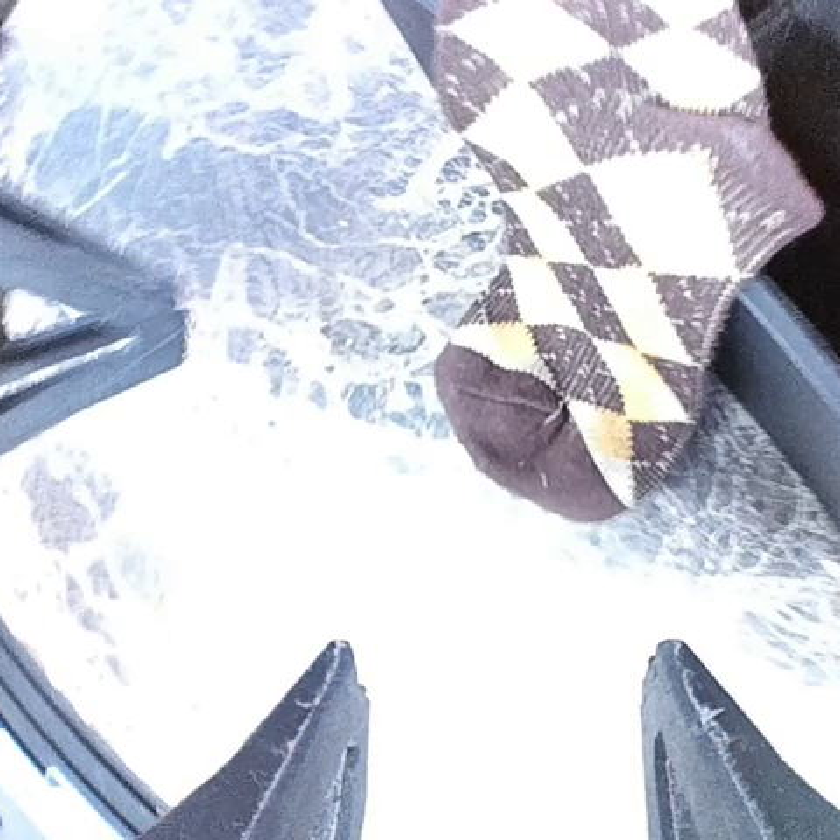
If the photo is revealed on screen with a downward wipe, which of the sock at pixel column 613, row 114 or the marble at pixel column 275, row 499 shows up first? The sock.
Which side of the marble at pixel column 275, row 499 is the inner side, facing the sock at pixel column 613, row 114, in the image, left or right? Right.
